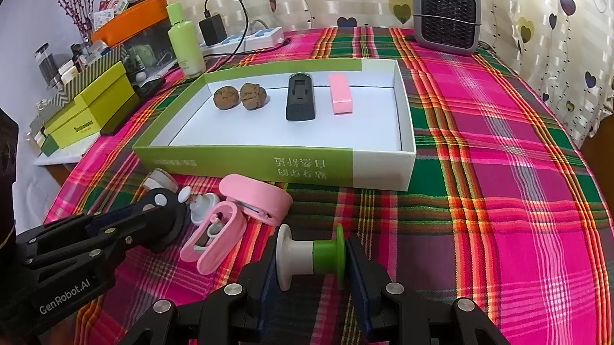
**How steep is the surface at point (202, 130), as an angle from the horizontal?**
Approx. 2 degrees.

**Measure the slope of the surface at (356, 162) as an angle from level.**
Approx. 89 degrees.

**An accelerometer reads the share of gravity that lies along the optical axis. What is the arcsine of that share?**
Approx. 46 degrees.

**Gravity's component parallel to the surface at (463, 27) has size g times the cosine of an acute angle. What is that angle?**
Approx. 6 degrees.

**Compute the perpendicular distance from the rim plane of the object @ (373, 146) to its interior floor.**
Approx. 34 millimeters.

